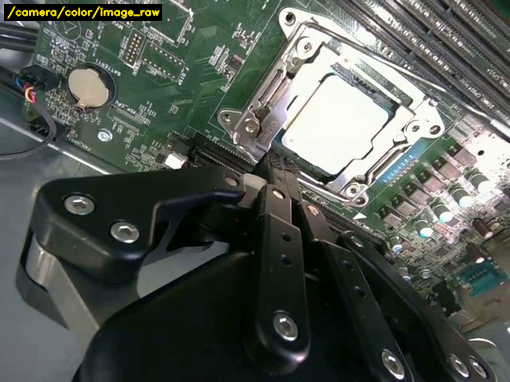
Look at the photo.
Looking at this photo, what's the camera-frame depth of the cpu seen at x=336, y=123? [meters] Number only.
0.157
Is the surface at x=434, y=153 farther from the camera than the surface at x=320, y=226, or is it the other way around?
surface at x=434, y=153
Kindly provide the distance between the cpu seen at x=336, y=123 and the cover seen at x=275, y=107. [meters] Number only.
0.031
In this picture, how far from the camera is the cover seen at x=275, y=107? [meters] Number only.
0.155
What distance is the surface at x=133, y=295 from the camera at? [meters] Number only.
0.069
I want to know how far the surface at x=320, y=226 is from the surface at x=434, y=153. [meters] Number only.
0.099
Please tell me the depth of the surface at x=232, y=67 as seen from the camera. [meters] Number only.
0.152
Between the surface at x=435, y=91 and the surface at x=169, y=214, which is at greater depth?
surface at x=435, y=91
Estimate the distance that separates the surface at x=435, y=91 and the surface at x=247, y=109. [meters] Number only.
0.093
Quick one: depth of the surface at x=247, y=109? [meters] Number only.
0.159
